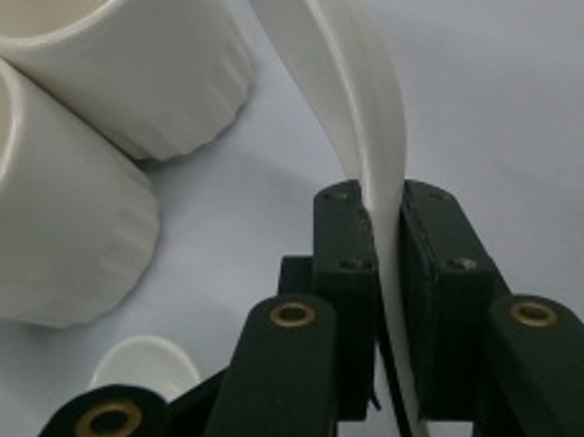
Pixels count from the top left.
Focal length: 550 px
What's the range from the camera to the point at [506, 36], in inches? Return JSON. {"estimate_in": 6.8}
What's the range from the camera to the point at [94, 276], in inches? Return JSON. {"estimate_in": 6.5}
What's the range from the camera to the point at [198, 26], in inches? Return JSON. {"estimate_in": 6.3}
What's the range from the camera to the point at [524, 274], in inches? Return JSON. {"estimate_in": 5.8}
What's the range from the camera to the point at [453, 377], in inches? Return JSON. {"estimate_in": 3.0}
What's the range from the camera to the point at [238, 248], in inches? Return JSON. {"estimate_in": 7.0}
